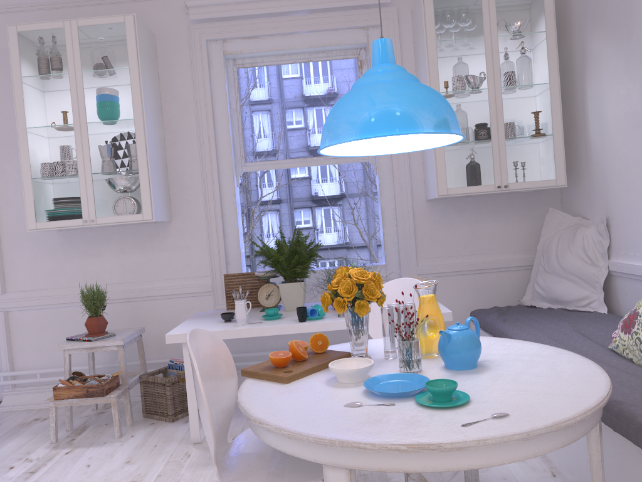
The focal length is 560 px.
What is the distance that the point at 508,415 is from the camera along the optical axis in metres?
1.36

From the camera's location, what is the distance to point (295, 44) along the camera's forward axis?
3.91 m

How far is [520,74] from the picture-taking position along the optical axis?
11.4 ft

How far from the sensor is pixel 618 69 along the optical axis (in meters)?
3.03

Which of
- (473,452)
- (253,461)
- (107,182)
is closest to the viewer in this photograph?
(473,452)

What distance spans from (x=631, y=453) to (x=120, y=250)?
10.8ft

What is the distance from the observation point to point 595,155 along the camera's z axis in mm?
3353

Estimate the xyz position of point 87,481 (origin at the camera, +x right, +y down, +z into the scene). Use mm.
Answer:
(-1118, 1148, 2662)

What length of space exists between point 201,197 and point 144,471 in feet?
6.14

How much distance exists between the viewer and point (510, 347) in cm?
203

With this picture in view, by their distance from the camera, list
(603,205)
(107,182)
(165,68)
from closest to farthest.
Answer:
(603,205)
(107,182)
(165,68)

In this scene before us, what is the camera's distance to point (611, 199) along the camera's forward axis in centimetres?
321

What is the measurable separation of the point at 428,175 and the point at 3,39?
3.11 meters

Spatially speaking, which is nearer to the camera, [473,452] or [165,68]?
[473,452]

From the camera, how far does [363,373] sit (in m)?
1.74

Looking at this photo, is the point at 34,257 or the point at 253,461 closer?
the point at 253,461

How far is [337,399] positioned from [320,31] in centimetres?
300

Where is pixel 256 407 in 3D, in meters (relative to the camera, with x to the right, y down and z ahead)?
(-0.18, 0.47, 1.59)

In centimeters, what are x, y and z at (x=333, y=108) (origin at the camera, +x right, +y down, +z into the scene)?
(5, -49, 207)

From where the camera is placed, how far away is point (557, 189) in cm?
389

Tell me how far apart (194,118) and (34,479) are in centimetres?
240

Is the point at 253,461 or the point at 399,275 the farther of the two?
the point at 399,275

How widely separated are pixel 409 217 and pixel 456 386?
2.49m
